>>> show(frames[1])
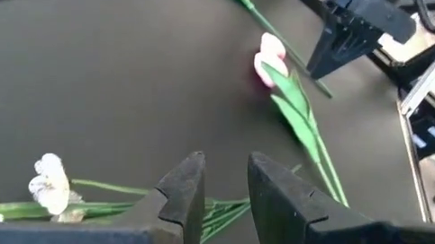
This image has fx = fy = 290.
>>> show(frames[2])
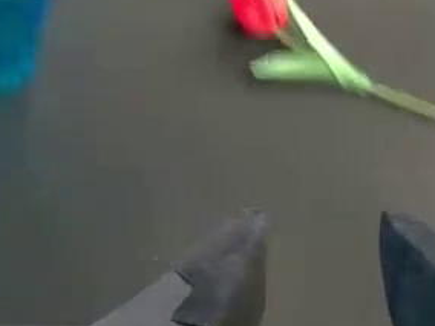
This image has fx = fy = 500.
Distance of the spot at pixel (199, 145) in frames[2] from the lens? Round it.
Its depth is about 33 centimeters.
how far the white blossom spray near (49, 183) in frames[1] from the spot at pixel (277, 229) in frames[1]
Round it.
Close to 14 centimeters.
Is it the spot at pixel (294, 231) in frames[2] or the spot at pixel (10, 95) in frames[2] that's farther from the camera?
The spot at pixel (294, 231) in frames[2].
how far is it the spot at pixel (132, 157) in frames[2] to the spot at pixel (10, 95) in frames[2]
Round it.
Close to 7 centimeters.
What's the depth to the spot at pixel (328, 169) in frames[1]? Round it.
I'd estimate 36 centimeters.
